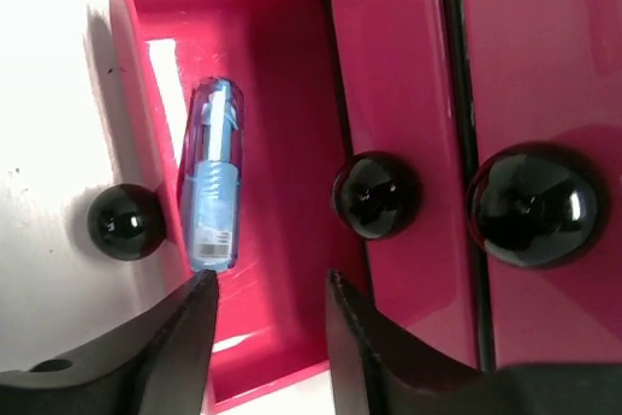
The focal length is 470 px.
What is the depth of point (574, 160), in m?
0.10
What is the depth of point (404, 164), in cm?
15.5
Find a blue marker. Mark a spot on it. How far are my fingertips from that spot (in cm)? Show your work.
Where the fingertips would meet: pixel (270, 280), depth ≈ 14.9 cm
Blue marker: pixel (213, 134), depth ≈ 20.0 cm
Ahead = object depth - fingertip depth = 20.0 - 14.9 = 5.1 cm
Right of the fingertips ≈ -2.6 cm
Down from the fingertips ≈ -5.7 cm
Distance = sqrt(ahead^2 + right^2 + down^2) = sqrt(5.1^2 + (-2.6)^2 + (-5.7)^2) = 8.1 cm
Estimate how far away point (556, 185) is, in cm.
10.1
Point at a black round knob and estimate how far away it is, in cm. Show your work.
Position in the image: (125, 218)
Edge pixels: (118, 186), (133, 259)
Size in pixels = sqrt((133 - 118)^2 + (259 - 186)^2) = 75 px
True size ≈ 2.8 cm
Depth = focal length * true size / size in pixels = 470 * 2.8 / 75 = 17.5 cm
